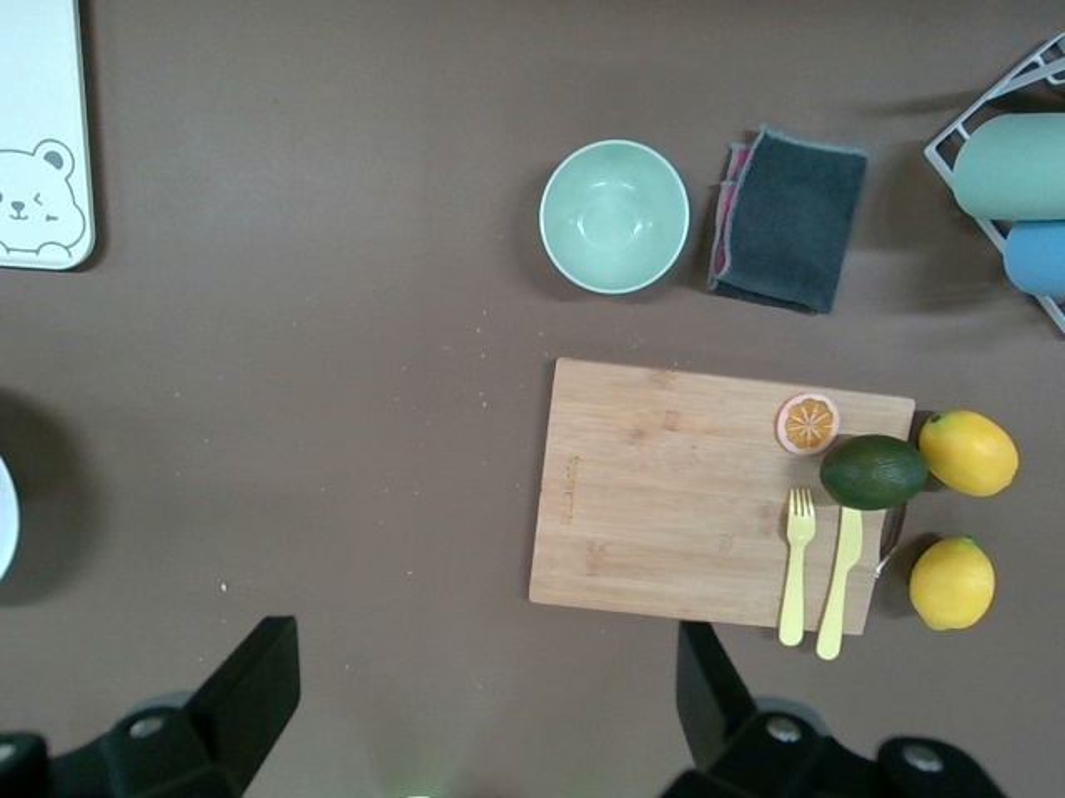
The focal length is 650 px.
In reality, the slice is 57 millimetres wide.
